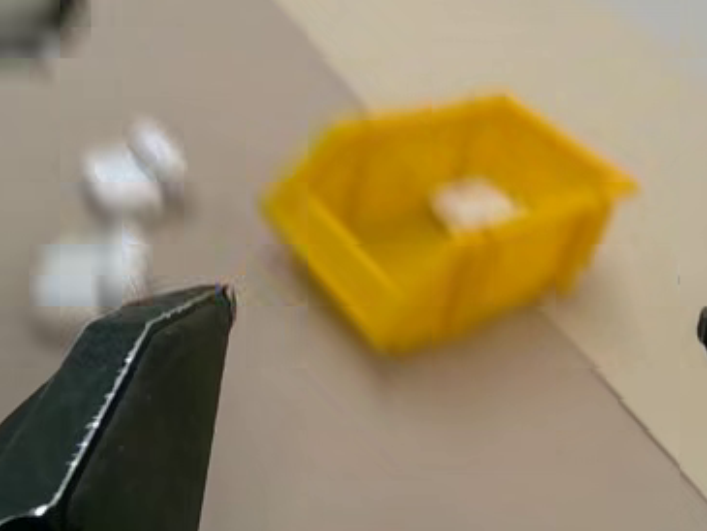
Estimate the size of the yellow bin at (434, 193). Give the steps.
Actual size ≈ 13.9 cm
Endpoints: (359, 118), (537, 296)
Size in pixels = √((537 - 359)² + (296 - 118)²) = 252 px
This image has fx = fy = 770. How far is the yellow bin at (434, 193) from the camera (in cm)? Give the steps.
Distance = focal length × actual size / size in pixels = 770 × 13.9 / 252 = 42.5 cm
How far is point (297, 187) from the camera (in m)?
0.393
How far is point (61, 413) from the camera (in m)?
0.063
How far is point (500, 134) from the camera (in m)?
0.480
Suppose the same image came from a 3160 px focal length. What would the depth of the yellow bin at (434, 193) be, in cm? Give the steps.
Distance = focal length × actual size / size in pixels = 3160 × 13.9 / 252 = 174.3 cm
